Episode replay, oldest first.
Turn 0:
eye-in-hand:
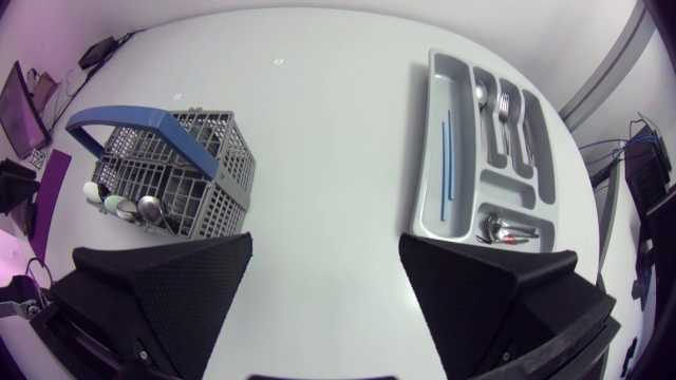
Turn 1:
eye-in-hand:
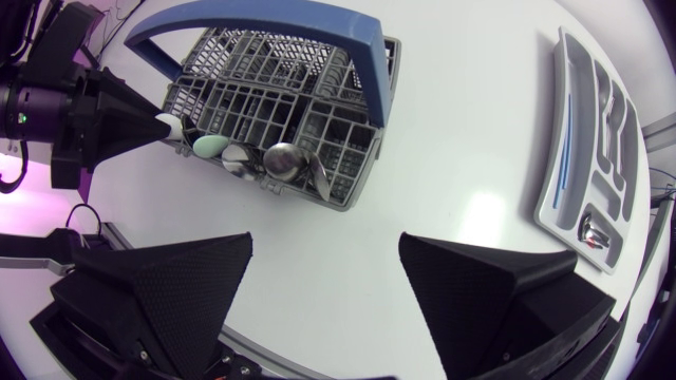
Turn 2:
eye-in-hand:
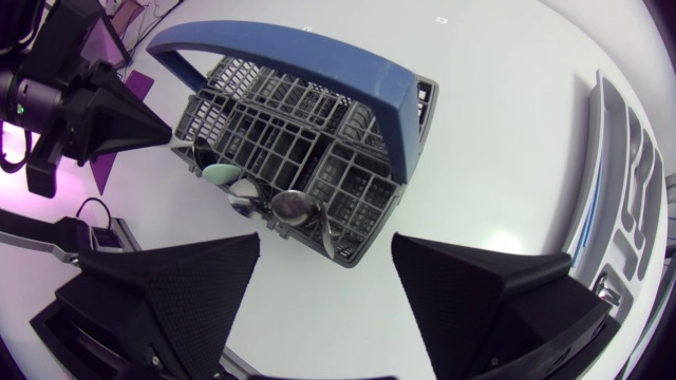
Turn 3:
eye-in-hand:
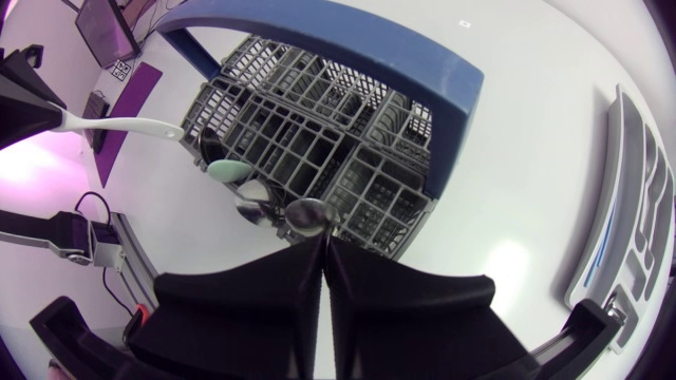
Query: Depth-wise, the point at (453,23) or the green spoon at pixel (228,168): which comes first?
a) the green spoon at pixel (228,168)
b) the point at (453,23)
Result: a)
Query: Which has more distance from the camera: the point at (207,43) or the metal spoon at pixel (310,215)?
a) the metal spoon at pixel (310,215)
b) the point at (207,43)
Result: b)
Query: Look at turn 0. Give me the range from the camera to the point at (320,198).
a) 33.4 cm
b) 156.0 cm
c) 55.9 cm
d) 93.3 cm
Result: a)
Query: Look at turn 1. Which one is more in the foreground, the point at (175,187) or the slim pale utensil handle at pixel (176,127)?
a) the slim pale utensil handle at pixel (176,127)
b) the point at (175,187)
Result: a)
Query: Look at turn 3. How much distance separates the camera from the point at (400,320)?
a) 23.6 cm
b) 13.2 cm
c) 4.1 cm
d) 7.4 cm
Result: c)
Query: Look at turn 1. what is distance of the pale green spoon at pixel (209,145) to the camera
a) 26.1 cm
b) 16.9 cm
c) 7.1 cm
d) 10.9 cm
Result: b)
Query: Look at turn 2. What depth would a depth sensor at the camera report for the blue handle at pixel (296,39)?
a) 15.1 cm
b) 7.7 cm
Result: b)
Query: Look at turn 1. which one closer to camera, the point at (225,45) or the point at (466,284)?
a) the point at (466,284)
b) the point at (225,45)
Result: a)
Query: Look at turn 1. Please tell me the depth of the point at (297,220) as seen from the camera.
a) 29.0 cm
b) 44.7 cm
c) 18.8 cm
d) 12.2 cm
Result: a)
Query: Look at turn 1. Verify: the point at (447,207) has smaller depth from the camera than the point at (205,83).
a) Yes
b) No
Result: b)
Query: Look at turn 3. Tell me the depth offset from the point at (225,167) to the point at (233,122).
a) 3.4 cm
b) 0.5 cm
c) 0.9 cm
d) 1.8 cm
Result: a)
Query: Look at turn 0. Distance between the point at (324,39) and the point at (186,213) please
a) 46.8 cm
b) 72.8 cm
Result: a)
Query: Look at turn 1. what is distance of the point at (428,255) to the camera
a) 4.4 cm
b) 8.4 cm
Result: b)
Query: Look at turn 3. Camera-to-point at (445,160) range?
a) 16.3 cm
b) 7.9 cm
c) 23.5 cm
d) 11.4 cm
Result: b)
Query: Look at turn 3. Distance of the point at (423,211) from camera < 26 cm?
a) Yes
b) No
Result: a)
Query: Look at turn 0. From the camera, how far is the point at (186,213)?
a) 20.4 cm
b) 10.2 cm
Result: a)
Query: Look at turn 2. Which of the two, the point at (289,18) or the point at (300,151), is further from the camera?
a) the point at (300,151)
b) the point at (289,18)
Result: b)
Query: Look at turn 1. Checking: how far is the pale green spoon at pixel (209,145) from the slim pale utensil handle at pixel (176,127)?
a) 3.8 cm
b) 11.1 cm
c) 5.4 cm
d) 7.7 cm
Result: c)
